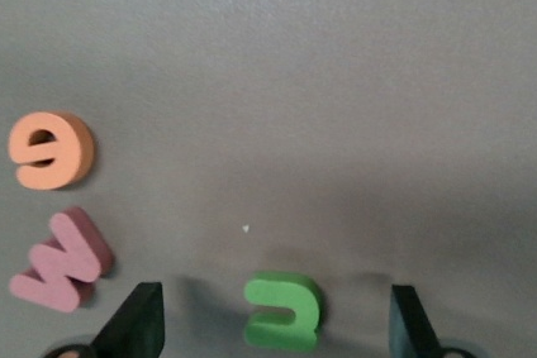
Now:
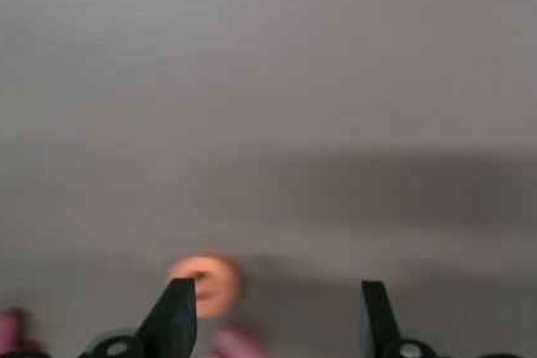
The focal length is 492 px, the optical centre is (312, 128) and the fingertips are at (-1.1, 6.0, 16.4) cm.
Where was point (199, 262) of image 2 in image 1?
[38, 119]
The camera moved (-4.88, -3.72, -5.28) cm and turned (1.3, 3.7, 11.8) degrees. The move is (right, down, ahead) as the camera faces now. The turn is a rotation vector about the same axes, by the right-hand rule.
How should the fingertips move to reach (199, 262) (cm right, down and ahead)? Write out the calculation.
In image 1: (38, 119)
Lens distortion: small
Without the rotation = (38, 119) rotated by (-1.3, -3.7, -11.8) degrees = (0, 192)
Shift in x = 0 - 199 = -199 px
Pixels from centre = 0 - 312 = -312 px
Depth = (focal length * move right - pixels from centre * move ahead) / shift = (492 * (-4.88) - (-312) * (-5.28)) / (-199) = (-2400.96 - 1647.36) / (-199) = -4048.32 / (-199) = 20.3 cm
Right of the camera = (x - centre x) * depth / focal length = (199 - 312) * 20.3 / 492 = -4.7 cm
Down from the camera = (y - centre y) * depth / focal length = (262 - 128) * 20.3 / 492 = 5.5 cm
From the fingertips = (right, down, depth) - fingertips = (-4.7, 5.5, 20.3) - (-1.1, 6.0, 16.4) = (-3.6, -0.5, 3.9) cm
Would the fingertips close on that exact spot? no
